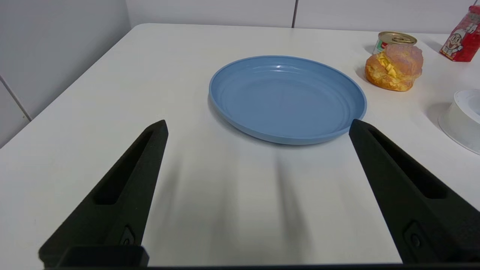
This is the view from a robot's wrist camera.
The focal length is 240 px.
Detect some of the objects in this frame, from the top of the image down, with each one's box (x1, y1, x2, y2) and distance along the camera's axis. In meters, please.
red milk carton: [440, 6, 480, 62]; 0.442 m
metal tin can: [373, 31, 417, 54]; 0.453 m
blue plate: [209, 56, 366, 145]; 0.332 m
white plastic cup: [438, 89, 480, 155]; 0.279 m

